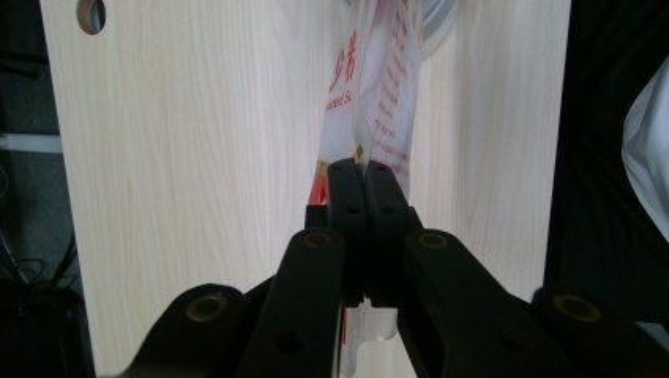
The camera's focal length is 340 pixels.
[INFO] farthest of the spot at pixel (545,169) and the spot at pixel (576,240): the spot at pixel (576,240)
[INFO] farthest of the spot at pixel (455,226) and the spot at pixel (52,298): the spot at pixel (52,298)
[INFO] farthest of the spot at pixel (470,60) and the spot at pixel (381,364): the spot at pixel (381,364)
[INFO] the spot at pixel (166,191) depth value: 429 mm
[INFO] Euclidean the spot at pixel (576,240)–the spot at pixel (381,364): 251 mm
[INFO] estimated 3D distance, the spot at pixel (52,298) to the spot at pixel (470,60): 1703 mm
